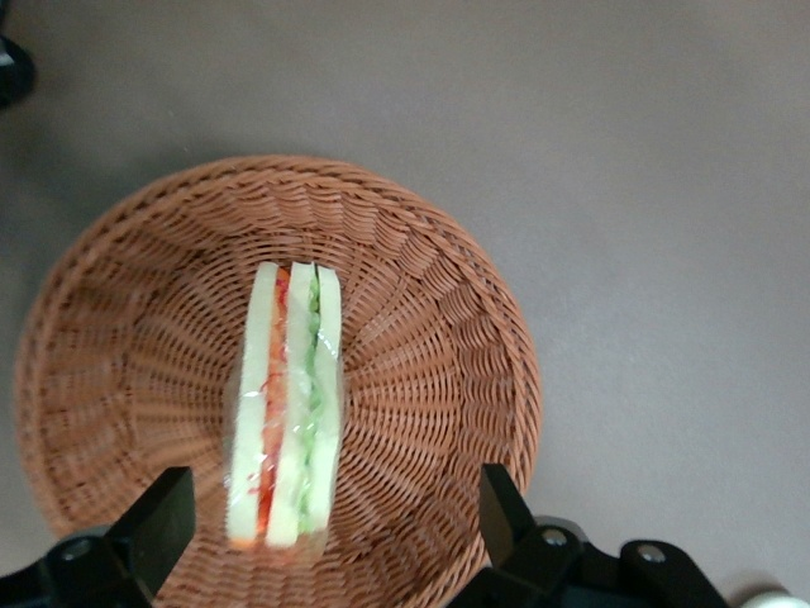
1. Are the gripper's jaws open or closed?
The jaws are open, with a wide gap between them.
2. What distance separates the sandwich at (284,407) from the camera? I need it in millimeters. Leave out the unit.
232
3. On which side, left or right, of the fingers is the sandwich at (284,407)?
left
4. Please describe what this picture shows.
A wrapped sandwich with red-orange and green fillings lies in a round brown wicker basket on a plain grey surface, with the black jaws of a gripper visible at the bottom of the picture.
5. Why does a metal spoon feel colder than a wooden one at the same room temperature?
Metal conducts heat away from the hand more quickly than wood does.
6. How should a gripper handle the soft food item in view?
It should be held gently by its sides with light pressure so that it is not crushed.
